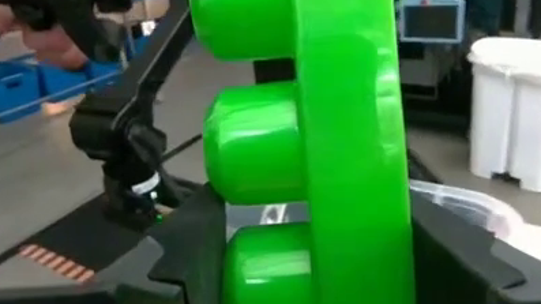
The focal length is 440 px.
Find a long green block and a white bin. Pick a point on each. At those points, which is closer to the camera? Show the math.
Long green block: pixel (301, 122), depth ≈ 8.2 cm
White bin: pixel (532, 109), depth ≈ 179.8 cm
Depths: 8.2 < 179.8
Answer: long green block
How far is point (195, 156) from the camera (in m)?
2.47
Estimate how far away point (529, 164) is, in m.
1.91
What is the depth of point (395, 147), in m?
0.08
